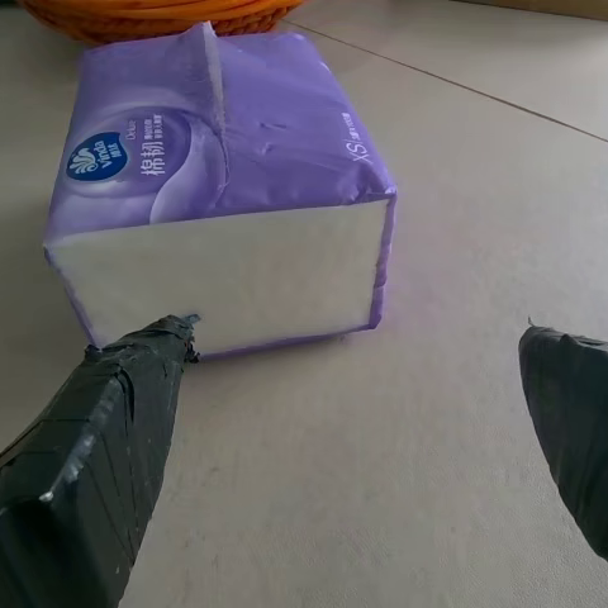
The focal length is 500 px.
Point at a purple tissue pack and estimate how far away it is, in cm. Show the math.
Pixel: (226, 190)
Endpoints: (57, 177), (394, 205)
Apparent size = √((394 - 57)² + (205 - 177)²) = 338 px
Real size ≈ 9.5 cm
Distance from the camera = focal length · real size / apparent size = 500 · 9.5 / 338 = 14.1 cm
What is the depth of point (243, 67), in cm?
17.9
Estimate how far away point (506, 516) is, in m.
0.131
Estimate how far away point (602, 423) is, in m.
0.072
